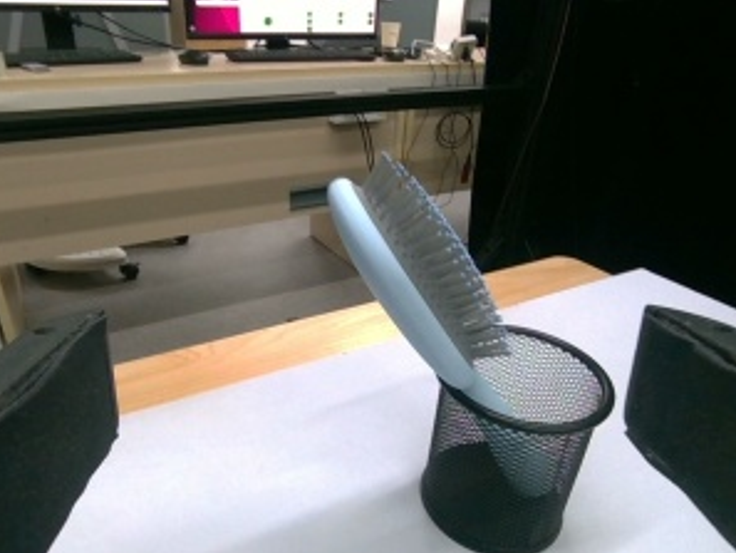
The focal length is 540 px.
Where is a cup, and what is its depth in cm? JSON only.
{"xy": [499, 517], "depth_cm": 28.3}
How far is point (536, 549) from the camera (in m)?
0.295
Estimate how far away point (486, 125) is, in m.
1.408
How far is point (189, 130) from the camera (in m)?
1.346
